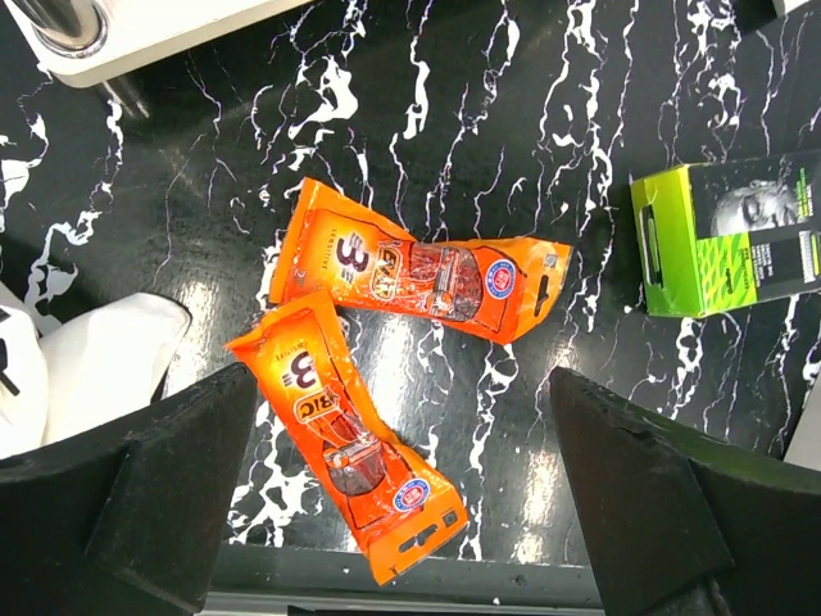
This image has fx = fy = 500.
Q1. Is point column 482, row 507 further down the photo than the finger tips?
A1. yes

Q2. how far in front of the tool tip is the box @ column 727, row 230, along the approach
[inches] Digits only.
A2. 6.8

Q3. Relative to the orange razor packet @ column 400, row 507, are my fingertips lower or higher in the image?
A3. higher

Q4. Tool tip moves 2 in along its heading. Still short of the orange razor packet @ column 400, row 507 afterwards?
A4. no

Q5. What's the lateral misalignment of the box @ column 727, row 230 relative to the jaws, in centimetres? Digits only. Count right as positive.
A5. 20.9

